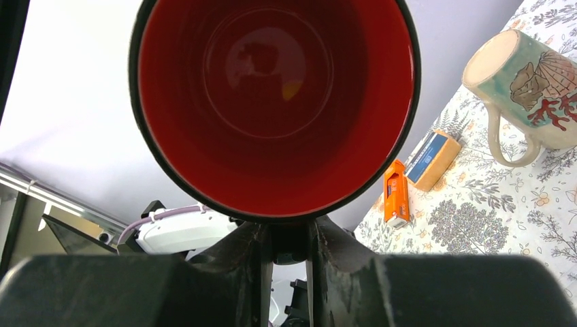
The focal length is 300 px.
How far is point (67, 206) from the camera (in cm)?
79.1
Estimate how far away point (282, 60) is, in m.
0.146
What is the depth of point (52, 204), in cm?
78.9
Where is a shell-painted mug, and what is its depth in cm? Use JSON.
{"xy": [520, 75], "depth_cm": 31.4}
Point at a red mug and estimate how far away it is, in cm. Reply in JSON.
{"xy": [275, 82], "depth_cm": 14.9}
